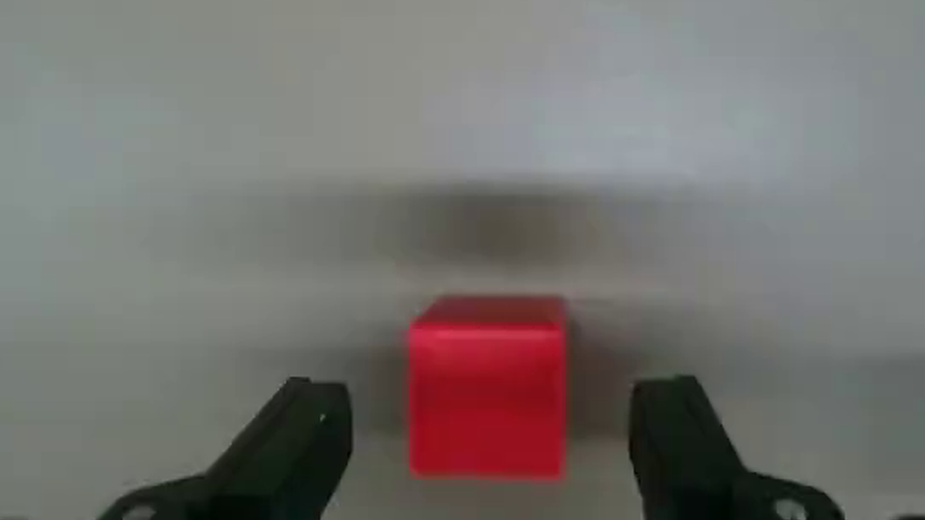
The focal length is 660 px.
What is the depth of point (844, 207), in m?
0.245
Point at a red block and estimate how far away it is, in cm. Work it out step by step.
Position in the image: (488, 357)
Edge pixels: (409, 387), (564, 387)
Size in pixels = 564 - 409 = 155 px
Physical size ~ 4.8 cm
Depth = focal length * physical size / size in pixels = 660 * 4.8 / 155 = 20.4 cm
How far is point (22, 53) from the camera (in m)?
0.257
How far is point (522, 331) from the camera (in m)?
0.202
